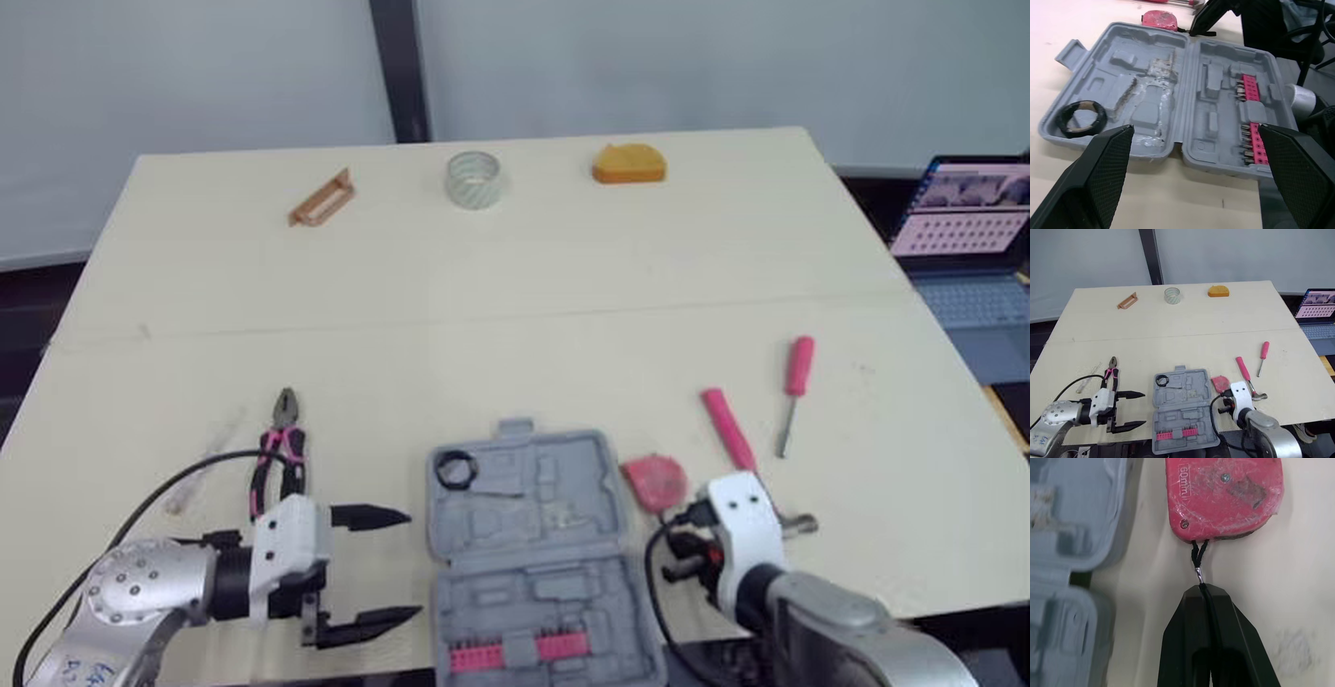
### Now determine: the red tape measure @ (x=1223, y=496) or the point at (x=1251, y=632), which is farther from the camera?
red tape measure @ (x=1223, y=496)

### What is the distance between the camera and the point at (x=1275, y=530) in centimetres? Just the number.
9.7

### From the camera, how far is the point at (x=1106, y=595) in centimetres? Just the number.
10.8

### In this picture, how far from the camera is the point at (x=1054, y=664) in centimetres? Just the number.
10.0

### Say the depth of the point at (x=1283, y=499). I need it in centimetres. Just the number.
9.8

